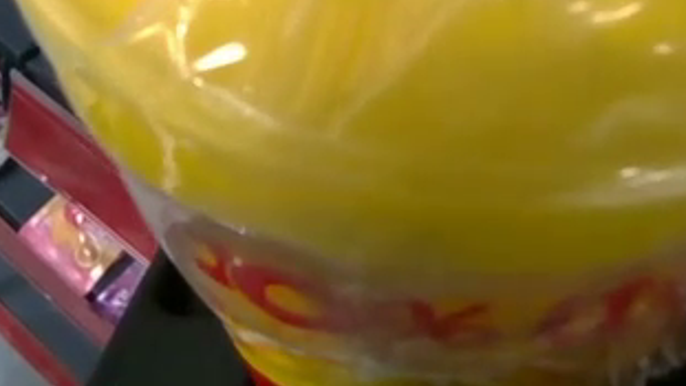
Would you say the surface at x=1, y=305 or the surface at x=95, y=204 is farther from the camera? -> Of the pair the surface at x=1, y=305 and the surface at x=95, y=204, the one farther out is the surface at x=1, y=305.
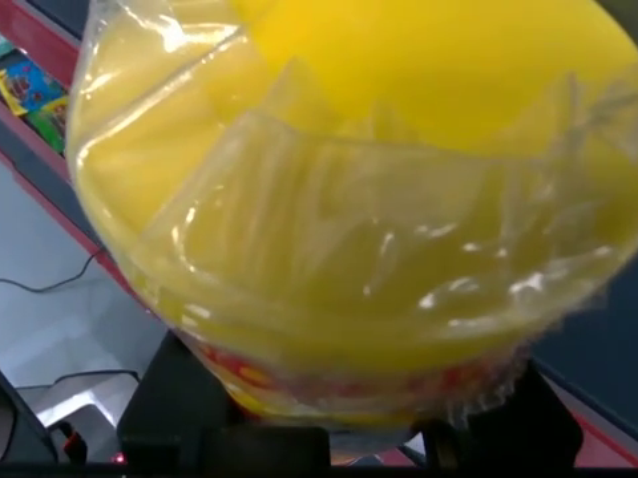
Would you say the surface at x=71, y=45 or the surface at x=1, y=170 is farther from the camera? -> Of the pair the surface at x=71, y=45 and the surface at x=1, y=170, the one farther out is the surface at x=1, y=170.
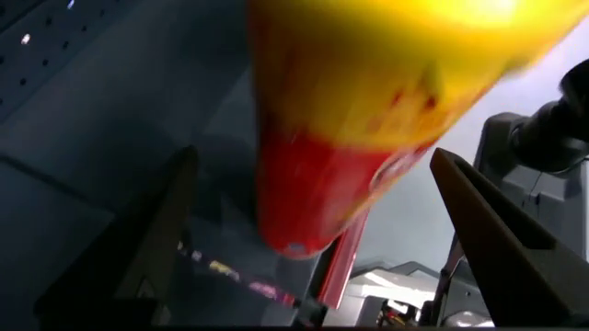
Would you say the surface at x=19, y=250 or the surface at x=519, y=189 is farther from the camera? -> Of the pair the surface at x=19, y=250 and the surface at x=519, y=189, the one farther out is the surface at x=519, y=189.
